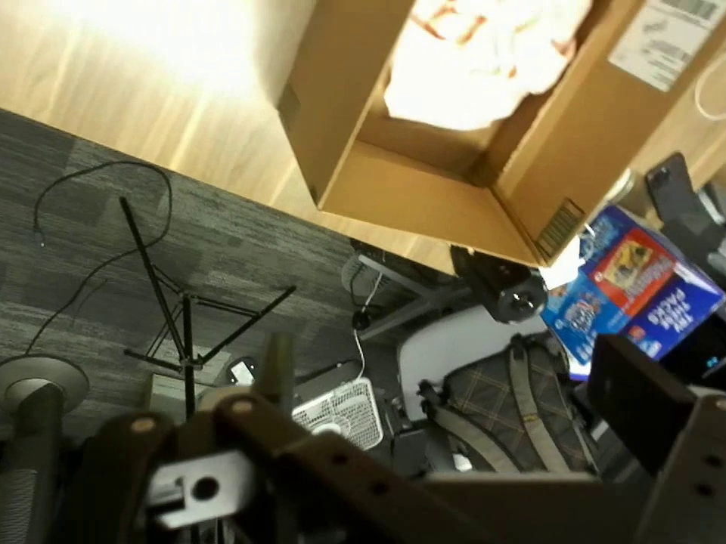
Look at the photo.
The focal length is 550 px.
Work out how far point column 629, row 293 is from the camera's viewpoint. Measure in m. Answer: 0.965
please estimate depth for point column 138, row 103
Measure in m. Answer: 0.736
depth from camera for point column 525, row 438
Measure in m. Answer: 1.637
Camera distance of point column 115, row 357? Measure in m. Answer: 1.991
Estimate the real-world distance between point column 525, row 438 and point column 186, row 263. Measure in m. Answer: 1.192
